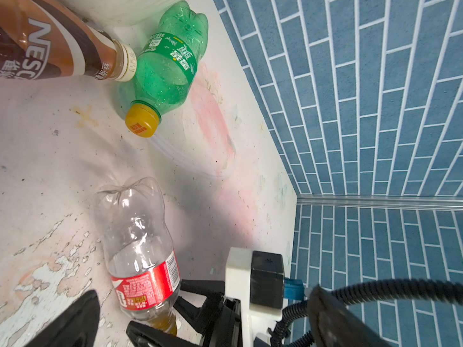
Prompt: Need the vertical delta between the gripper's pointing axis and the brown coffee bottle at column 5, row 38 in gripper coordinates.
Response: 9.7cm up in the wrist view.

Prompt: Need the vertical delta between the gripper's pointing axis and the green bottle at column 170, row 65 in gripper coordinates.
Response: 8.3cm up in the wrist view.

Prompt: You're trying to reach the brown coffee bottle at column 5, row 38. Move left or right?
Response: Left, no doubt.

Prompt: What's the camera's distance to the green bottle at column 170, row 65?
Response: Estimated at 21.0cm.

Prompt: Find the left/right offset of the green bottle at column 170, row 65 relative to the tips of the gripper.
Response: I'd say 2.9cm to the left.

Prompt: how far forward along the gripper's pointing direction is the brown coffee bottle at column 5, row 38 relative to the finger tips
Response: Around 7.2cm to go.

